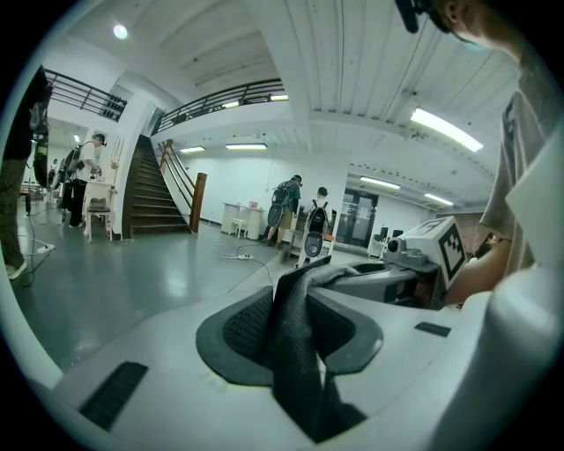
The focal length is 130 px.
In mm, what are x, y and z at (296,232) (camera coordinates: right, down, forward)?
(283, 212, 3009)

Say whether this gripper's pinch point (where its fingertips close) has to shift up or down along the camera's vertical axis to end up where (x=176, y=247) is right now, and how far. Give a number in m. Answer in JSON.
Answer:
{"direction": "down", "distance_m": 0.291}

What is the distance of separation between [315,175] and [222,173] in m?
2.801

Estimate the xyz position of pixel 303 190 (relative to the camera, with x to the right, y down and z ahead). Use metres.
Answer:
(0.477, -0.813, 3.181)

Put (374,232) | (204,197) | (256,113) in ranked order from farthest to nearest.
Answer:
(374,232), (204,197), (256,113)

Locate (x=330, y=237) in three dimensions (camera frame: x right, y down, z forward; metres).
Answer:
(0.974, 0.291, 2.726)

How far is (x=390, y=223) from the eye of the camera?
4.634 meters

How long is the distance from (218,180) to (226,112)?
204.5 centimetres

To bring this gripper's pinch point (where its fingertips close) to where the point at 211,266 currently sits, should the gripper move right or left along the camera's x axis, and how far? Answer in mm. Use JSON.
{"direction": "left", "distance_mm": 850}

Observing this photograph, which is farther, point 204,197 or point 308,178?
point 204,197

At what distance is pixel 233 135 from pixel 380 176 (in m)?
4.321

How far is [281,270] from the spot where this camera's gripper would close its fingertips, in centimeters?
240.1

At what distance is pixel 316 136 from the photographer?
2544 mm

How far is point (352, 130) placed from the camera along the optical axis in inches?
81.23

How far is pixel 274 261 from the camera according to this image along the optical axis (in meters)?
2.187

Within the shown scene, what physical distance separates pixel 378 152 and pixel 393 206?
3.293 m

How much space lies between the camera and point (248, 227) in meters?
3.159

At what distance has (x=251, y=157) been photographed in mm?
3511

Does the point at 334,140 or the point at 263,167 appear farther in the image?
the point at 263,167

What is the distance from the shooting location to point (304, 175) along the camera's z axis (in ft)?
10.382

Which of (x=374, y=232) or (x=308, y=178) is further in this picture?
(x=374, y=232)

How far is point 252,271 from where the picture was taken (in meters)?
1.521

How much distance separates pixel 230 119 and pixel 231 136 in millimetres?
923

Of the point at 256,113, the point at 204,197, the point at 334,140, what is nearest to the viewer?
the point at 256,113

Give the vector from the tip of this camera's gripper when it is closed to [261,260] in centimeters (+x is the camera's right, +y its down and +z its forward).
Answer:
(-35.4, 50.2, 184.4)

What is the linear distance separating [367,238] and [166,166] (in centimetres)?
771.2

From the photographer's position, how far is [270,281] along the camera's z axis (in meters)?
1.910
